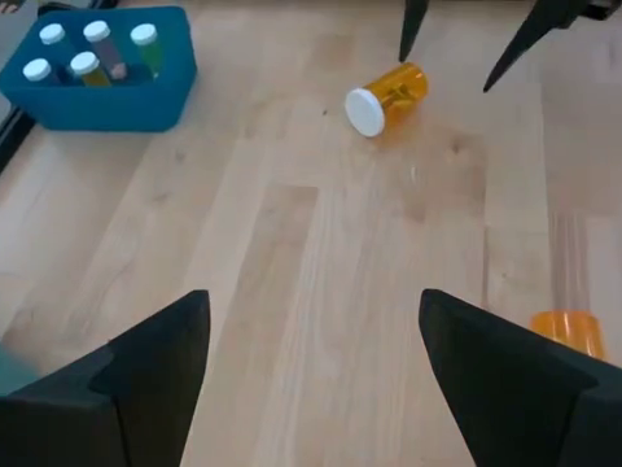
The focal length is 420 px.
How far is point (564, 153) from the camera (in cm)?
35.8
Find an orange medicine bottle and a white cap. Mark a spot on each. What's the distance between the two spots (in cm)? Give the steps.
Orange medicine bottle: at (381, 103), depth ~ 36.8 cm
White cap: at (144, 34), depth ~ 43.0 cm
Difference in the image plane ~ 24.6 cm
Depth difference = 43.0 - 36.8 = 6.2 cm
Straight-line distance = sqrt(difference in the image plane**2 + depth difference**2) = sqrt(24.6**2 + 6.2**2) = 25.4 cm
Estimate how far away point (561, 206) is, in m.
0.334
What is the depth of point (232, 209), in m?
0.382
